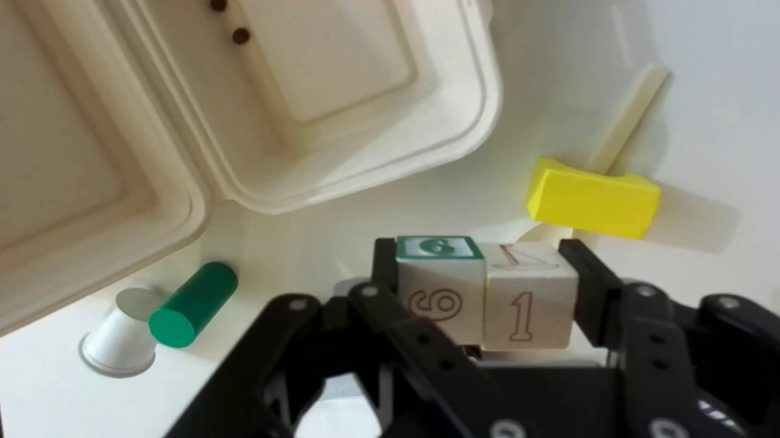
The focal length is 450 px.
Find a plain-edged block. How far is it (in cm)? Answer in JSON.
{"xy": [532, 281], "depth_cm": 14.2}
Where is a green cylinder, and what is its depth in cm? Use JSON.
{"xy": [180, 320], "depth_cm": 26.6}
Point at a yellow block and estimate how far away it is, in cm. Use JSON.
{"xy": [586, 201], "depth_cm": 23.5}
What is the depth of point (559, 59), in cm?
24.1
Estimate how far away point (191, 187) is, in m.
0.24
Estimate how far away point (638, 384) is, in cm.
8.0
